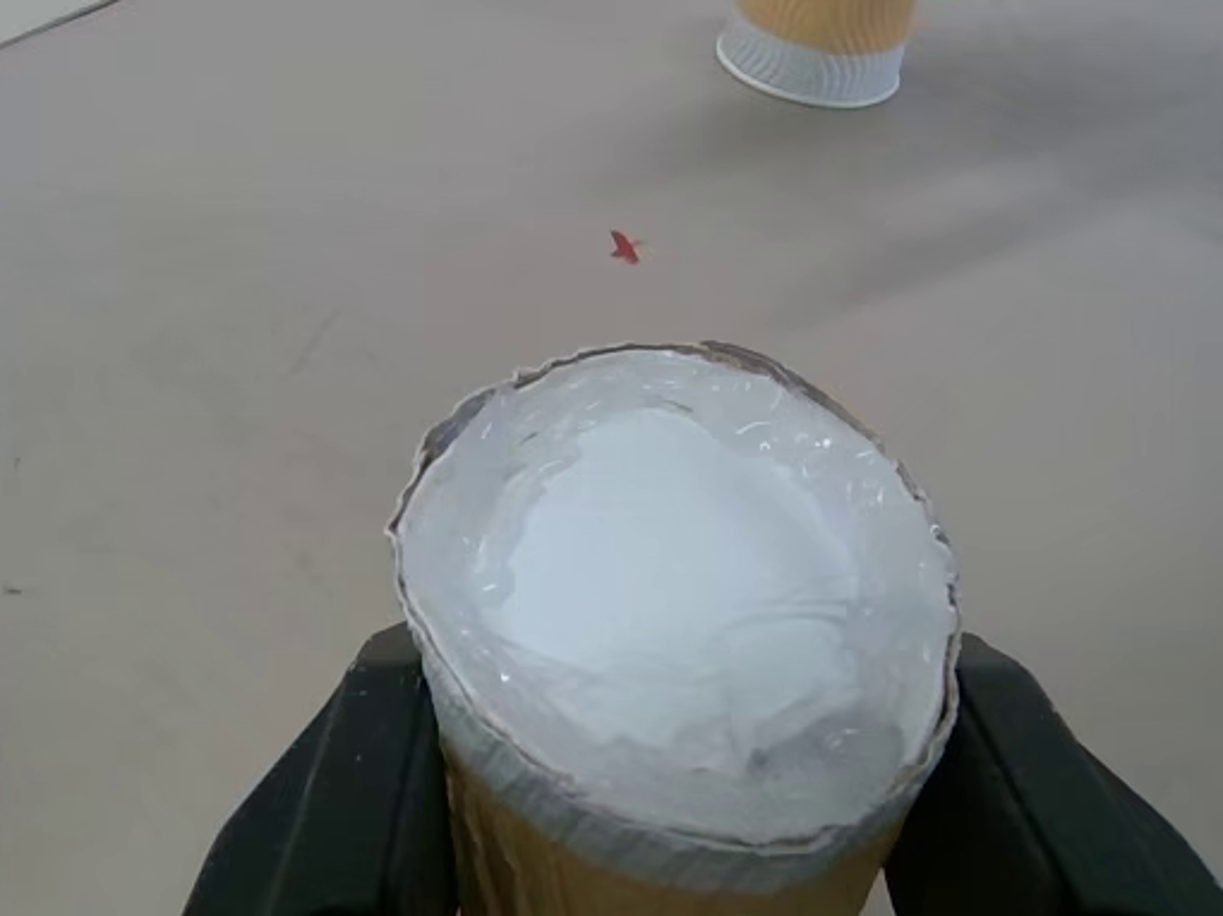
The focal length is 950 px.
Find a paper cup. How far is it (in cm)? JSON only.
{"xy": [814, 51], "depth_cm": 31.8}
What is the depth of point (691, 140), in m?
0.31
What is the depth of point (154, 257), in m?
0.24
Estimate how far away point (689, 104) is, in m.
0.32
